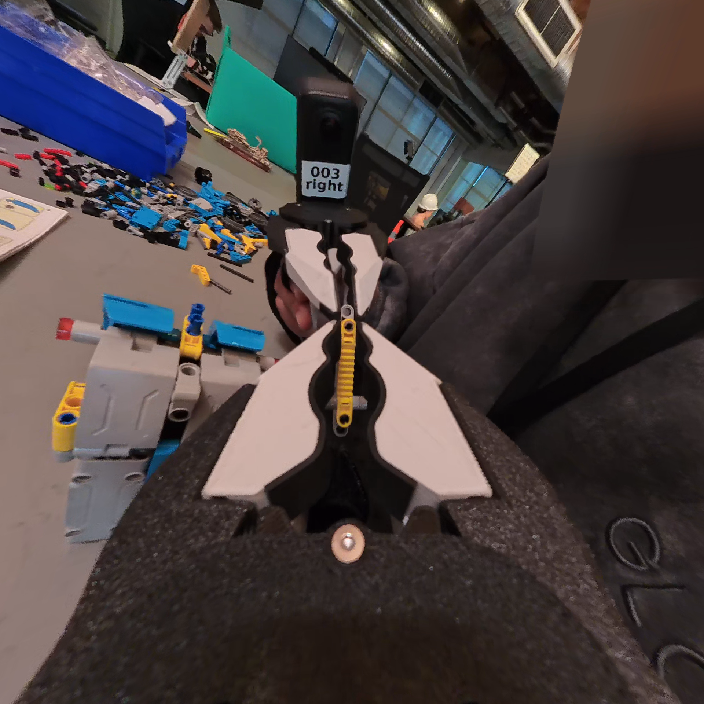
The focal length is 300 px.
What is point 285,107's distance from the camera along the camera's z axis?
3.971 feet

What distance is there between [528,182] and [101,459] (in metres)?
0.39

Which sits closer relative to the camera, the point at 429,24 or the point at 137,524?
the point at 137,524

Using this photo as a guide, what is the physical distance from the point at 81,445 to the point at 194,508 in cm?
7.3

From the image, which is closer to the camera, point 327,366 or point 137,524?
point 137,524

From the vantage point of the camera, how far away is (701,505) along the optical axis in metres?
0.14

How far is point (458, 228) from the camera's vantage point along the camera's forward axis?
0.38 m

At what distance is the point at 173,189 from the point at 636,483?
67.0 centimetres

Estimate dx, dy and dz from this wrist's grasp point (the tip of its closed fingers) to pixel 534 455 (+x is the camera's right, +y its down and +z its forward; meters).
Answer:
(0.131, 0.088, 0.059)

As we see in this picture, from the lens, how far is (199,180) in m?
0.60

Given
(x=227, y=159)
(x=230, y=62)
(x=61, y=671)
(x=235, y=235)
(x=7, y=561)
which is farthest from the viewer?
(x=230, y=62)

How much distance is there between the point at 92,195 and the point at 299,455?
0.47 metres

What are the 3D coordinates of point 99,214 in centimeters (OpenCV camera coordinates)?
(-29.5, -16.1, 34.5)

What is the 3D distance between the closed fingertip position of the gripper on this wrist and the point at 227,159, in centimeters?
104.9

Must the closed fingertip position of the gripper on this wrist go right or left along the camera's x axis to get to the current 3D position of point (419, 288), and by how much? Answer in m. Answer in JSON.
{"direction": "right", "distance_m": 0.086}

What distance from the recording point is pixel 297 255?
0.18 meters

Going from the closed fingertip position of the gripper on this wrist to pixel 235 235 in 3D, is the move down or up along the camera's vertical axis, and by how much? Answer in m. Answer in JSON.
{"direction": "up", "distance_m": 0.182}

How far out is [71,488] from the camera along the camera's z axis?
11.4 centimetres

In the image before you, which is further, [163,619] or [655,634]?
[655,634]

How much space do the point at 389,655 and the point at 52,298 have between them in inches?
12.63

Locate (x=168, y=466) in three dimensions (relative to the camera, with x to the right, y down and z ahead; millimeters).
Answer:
(-42, 27, 68)

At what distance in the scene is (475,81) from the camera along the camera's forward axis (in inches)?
179.80

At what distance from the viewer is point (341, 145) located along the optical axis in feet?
0.74

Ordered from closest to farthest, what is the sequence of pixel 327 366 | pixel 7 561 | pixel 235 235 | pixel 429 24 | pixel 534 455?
pixel 327 366 → pixel 7 561 → pixel 534 455 → pixel 235 235 → pixel 429 24

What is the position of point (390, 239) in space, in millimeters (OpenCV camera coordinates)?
(304, -884, 2324)

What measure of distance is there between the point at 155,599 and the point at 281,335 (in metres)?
0.33

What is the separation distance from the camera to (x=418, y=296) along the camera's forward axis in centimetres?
37.6
